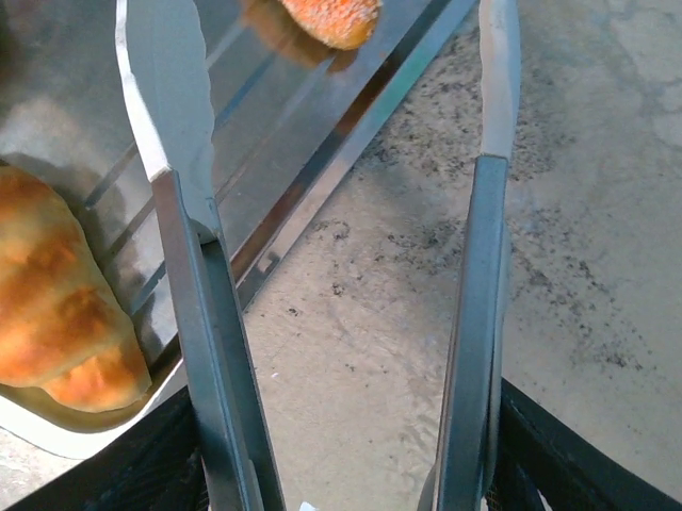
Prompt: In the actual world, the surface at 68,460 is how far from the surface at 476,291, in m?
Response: It comes to 0.207 meters.

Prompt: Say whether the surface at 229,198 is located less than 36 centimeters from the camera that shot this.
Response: Yes.

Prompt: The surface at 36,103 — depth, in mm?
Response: Looks like 186 millimeters.

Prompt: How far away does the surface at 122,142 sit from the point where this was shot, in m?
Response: 0.195 meters from the camera.

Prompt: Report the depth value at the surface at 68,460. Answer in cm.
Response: Around 19.1 centimeters.

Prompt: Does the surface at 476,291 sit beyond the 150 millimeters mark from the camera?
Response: No.

